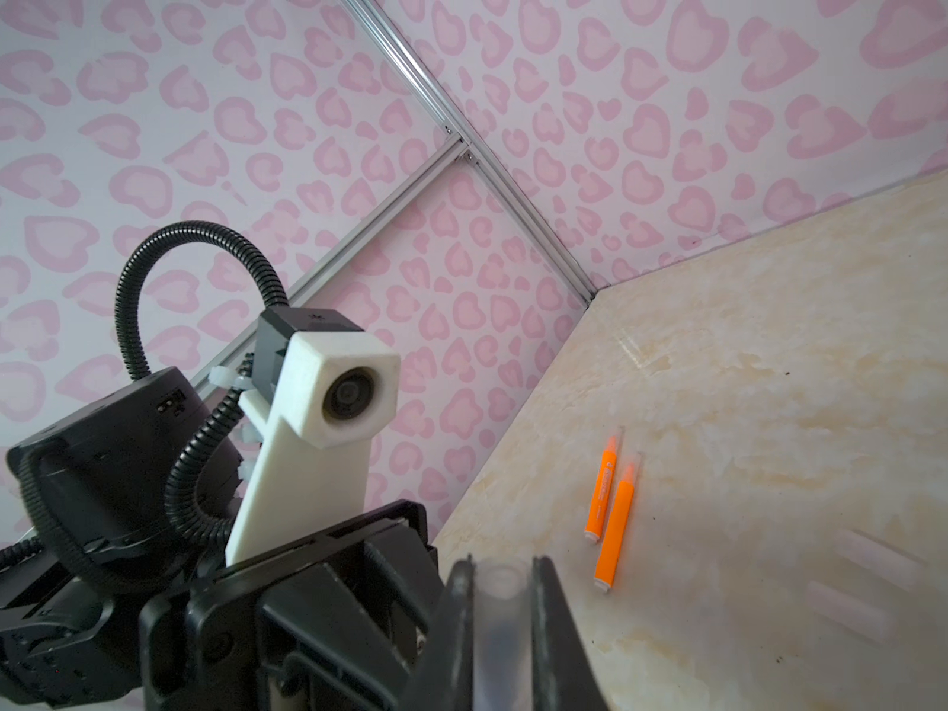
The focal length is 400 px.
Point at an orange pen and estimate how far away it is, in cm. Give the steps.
Pixel: (614, 539)
Edges: (601, 590), (631, 462)
Apparent size = √((631 - 601)² + (590 - 462)²) = 131 px
True size ≈ 12.2 cm
Depth = focal length · true size / apparent size = 400 · 12.2 / 131 = 37.3 cm
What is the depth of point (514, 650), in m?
0.070
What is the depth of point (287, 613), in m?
0.114
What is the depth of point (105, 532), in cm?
16.7
